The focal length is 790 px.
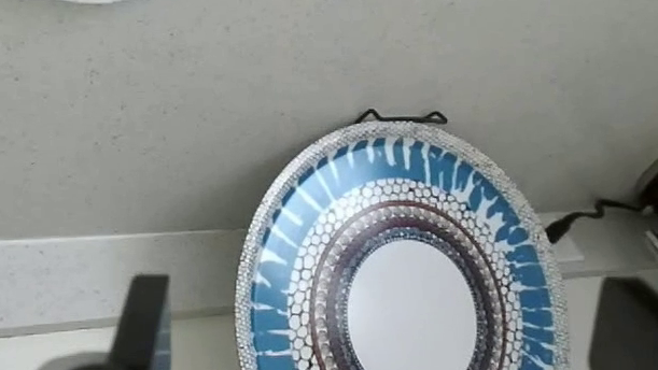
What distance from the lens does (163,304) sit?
14.3 centimetres

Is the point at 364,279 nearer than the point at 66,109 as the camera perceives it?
No

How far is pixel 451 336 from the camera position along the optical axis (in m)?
0.853

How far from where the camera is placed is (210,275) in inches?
33.48

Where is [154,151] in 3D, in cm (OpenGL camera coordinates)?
(-16.8, 3.3, -74.8)

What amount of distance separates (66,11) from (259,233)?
0.275 metres

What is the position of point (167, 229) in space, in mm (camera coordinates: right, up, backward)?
(-178, -49, -855)

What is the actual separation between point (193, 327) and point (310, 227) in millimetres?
166

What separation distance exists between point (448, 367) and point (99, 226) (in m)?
0.393

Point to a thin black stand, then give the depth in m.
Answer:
(402,115), 0.861 m

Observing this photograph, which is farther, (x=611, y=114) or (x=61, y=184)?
(x=611, y=114)

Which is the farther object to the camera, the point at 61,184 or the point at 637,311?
the point at 61,184

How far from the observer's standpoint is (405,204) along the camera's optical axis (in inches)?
33.64

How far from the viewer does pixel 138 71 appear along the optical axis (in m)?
0.664

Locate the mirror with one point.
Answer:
(406, 302)

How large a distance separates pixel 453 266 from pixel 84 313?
1.296 ft

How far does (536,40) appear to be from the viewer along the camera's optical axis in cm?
85.3

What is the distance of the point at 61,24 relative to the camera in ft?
1.950

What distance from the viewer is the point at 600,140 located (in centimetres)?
107.7
